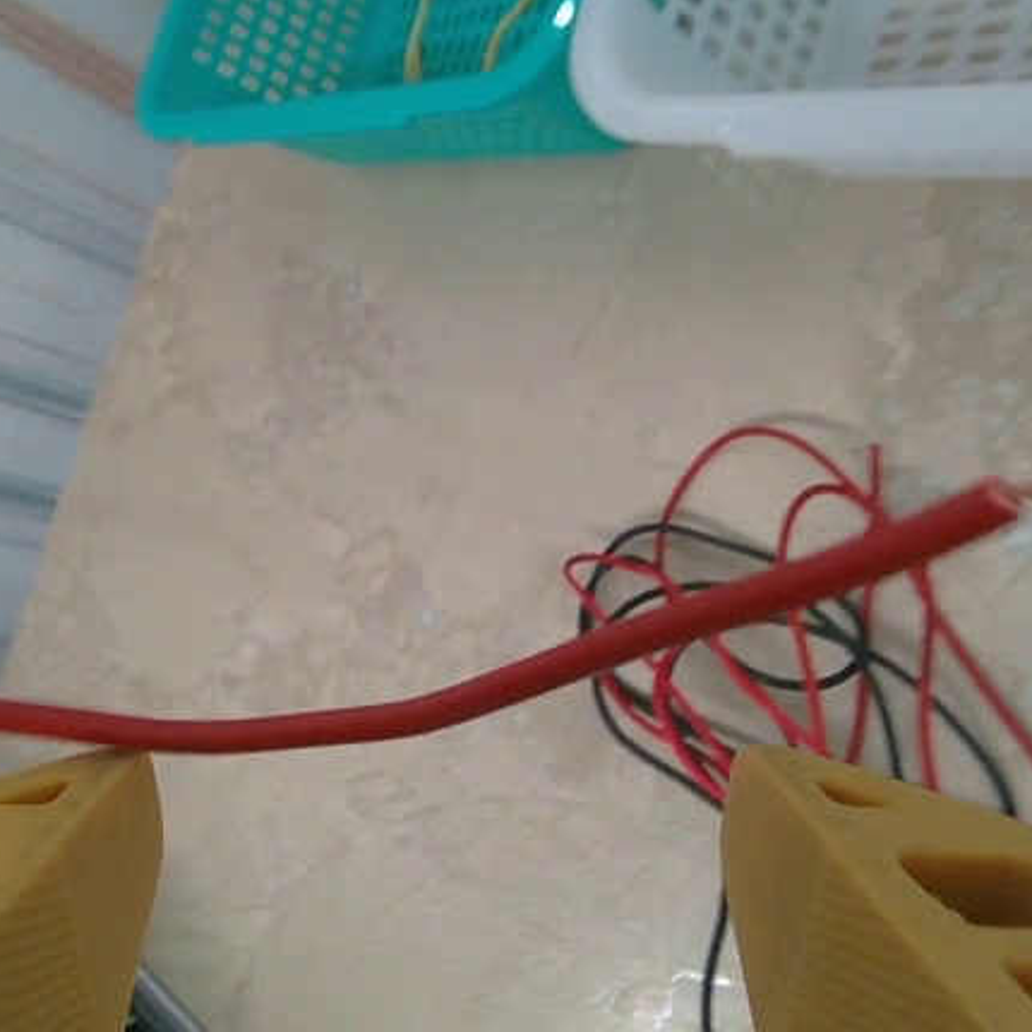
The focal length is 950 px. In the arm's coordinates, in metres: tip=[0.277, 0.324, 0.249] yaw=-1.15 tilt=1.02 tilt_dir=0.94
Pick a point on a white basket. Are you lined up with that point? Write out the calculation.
White basket: at (843, 25)
Where the gripper would land if lowered vertically: (970, 802)
Offset right in the picture ≈ 0.010 m, after correcting for the viewing angle (in raw pixels, the point is left of the landing spot)
Offset up in the picture ≈ 0.257 m
Picture right, in the arm's axes = (cos(yaw), sin(yaw)) = (cos(-1.15), sin(-1.15)) = (0.408, -0.913)
Picture up, in the arm's axes = (-sin(yaw), cos(yaw)) = (0.913, 0.408)
Move = offset right × picture right + offset up × picture up = 0.010 × (0.408, -0.913) + 0.257 × (0.913, 0.408) = (0.239, 0.096) m
New position = tip + move = (0.277, 0.324) + (0.239, 0.096) = (0.516, 0.420) m
Length of the move = √(0.239² + 0.096²) = 0.258 m
Lined up (within 0.02 m)? 0.258 ≥ 0.02, so no
